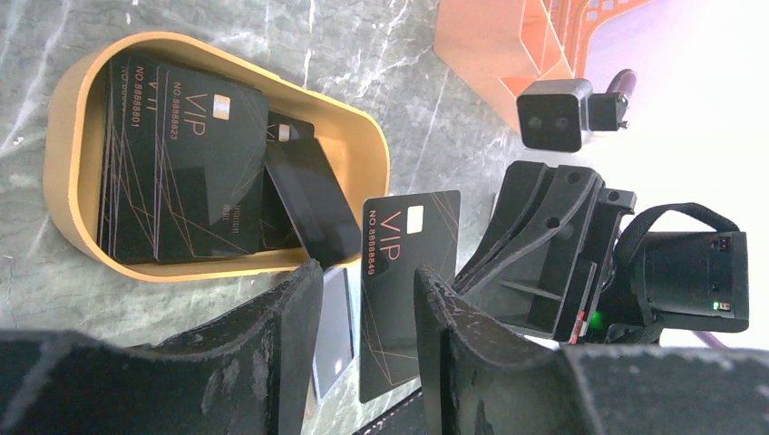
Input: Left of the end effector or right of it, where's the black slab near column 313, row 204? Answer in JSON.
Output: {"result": "left"}
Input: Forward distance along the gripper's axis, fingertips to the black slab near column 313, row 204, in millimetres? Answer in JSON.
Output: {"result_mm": 85}
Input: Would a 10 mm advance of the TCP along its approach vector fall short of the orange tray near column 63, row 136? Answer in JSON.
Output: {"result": true}
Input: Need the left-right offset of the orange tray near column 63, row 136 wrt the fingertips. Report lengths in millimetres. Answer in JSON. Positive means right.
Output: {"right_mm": -108}
